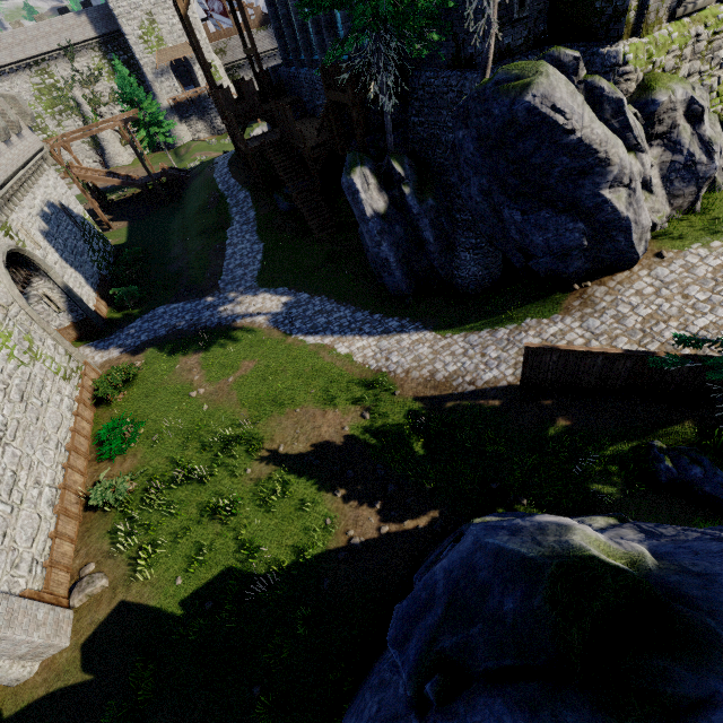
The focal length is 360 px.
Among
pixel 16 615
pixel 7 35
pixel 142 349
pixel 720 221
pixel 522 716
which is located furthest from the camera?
pixel 7 35

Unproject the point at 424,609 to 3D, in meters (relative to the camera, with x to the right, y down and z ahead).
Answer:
(1.19, 4.71, 6.87)

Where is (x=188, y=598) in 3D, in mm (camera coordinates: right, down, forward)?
(-5123, 6992, 10680)

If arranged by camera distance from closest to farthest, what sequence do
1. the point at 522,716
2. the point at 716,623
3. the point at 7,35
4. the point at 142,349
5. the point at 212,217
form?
the point at 716,623
the point at 522,716
the point at 142,349
the point at 212,217
the point at 7,35

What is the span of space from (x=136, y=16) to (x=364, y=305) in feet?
187

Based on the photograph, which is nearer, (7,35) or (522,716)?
(522,716)

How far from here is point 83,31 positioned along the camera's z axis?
46.4 metres

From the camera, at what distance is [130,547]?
12.2 meters

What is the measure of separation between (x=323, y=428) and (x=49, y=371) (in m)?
13.0

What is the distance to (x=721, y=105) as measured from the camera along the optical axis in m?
13.9

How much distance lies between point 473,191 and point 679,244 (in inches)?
286

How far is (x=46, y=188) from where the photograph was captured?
25.6m

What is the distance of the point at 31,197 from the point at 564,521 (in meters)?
32.2

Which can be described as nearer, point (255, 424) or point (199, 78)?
point (255, 424)

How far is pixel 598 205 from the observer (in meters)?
11.0

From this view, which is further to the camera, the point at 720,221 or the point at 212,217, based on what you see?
the point at 212,217

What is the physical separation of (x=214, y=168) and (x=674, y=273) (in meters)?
35.9

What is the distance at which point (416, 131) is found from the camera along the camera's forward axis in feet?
57.5

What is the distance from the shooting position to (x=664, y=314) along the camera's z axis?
1143cm

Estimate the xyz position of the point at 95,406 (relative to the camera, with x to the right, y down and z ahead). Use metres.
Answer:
(-13.28, 2.23, 18.05)

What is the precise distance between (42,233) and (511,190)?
26.2 metres

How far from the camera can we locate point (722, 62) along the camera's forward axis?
515 inches

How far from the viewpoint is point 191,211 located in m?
32.3
